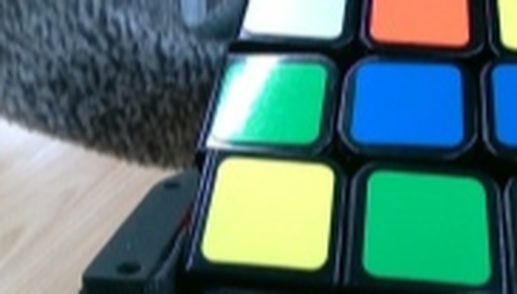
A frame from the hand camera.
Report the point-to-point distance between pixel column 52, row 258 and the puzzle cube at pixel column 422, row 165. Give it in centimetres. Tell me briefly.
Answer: My estimate is 25.0 cm.
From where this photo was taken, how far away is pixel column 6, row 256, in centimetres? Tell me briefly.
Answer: Maybe 30.3 cm.
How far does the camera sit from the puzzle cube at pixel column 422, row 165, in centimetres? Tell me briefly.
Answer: I'd say 8.2 cm.
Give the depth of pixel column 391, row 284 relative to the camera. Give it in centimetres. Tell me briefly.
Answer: Maybe 7.3 cm.
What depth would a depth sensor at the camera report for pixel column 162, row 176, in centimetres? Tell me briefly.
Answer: Somewhere near 34.6 cm.
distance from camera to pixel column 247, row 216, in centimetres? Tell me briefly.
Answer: Its depth is about 8.0 cm.
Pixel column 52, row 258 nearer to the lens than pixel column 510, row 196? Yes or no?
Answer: No
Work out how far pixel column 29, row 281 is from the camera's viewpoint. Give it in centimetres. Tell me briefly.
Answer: Around 28.4 cm.
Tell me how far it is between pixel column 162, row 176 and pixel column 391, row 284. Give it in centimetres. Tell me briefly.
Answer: Around 28.2 cm, point to point.
